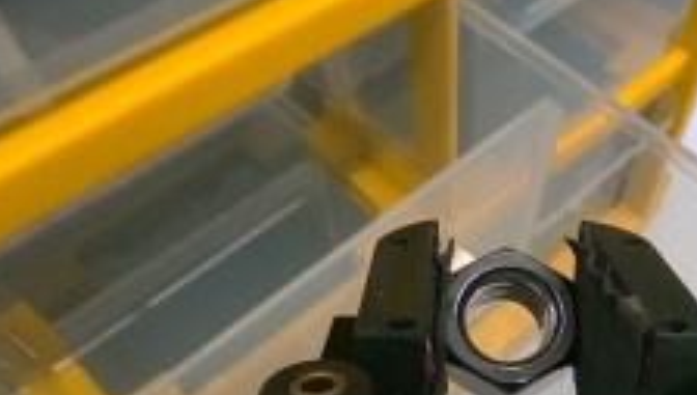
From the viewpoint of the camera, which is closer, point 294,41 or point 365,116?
point 294,41

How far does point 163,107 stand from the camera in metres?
0.12

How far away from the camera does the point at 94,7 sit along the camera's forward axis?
10.8 cm

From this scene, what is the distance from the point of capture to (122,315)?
0.682ft

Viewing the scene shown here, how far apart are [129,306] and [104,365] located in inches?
0.82

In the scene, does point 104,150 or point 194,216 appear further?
point 194,216

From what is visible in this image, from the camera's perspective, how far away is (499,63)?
14.3 cm

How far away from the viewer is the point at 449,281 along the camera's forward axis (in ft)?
0.32

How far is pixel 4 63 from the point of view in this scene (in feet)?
0.34

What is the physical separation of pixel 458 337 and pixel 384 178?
12.8 centimetres

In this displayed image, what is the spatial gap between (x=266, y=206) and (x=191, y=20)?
118 millimetres

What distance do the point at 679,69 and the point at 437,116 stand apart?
5.10 inches

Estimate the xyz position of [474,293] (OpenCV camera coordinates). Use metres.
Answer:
(0.018, 0.014, 0.095)

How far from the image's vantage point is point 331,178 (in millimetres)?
227

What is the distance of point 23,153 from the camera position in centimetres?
10.7

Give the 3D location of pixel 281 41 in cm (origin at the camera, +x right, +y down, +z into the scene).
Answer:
(-1.1, -2.7, 12.2)

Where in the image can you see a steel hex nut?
(502, 325)

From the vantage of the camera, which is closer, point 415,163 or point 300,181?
point 415,163
